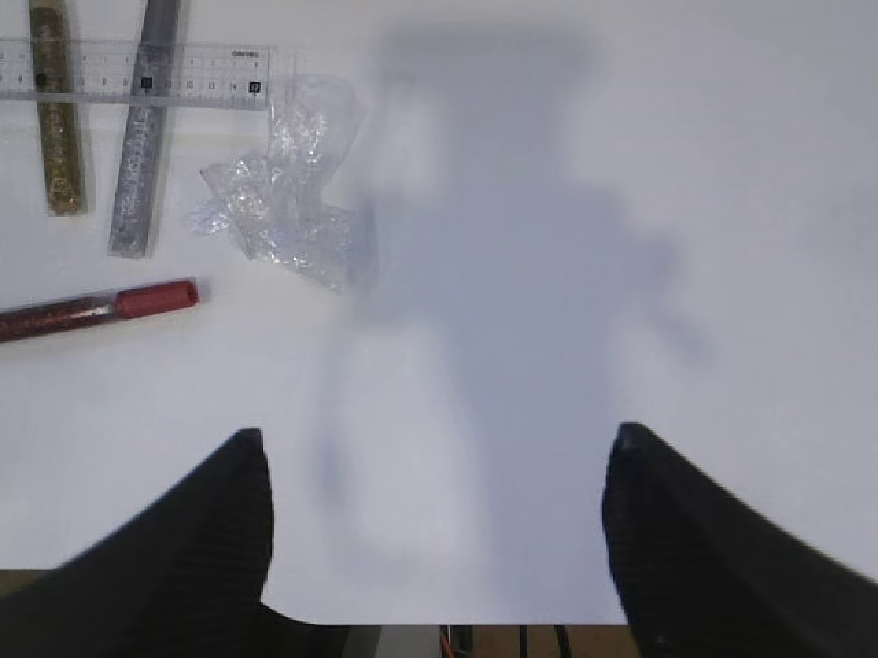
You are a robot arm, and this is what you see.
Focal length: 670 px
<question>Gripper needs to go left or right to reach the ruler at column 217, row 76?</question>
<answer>Confirmed: left.</answer>
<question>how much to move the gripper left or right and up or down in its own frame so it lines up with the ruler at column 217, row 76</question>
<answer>It's 3.9 in left and 1.5 in up.</answer>
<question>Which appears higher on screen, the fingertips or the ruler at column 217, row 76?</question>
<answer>In the picture, the ruler at column 217, row 76 appears higher than the fingertips.</answer>
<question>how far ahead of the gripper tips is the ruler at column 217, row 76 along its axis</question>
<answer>Approximately 9.6 in.</answer>
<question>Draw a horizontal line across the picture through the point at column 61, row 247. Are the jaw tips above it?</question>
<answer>No.</answer>
